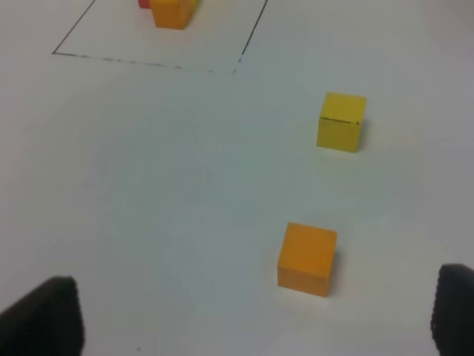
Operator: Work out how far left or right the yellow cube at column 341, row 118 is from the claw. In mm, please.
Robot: About 106mm right.
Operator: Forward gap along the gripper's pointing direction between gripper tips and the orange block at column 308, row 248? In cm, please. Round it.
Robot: Approx. 20cm.
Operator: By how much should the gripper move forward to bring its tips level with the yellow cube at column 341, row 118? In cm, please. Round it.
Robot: Still 32cm.
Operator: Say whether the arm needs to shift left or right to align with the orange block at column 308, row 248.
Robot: Right, that's it.
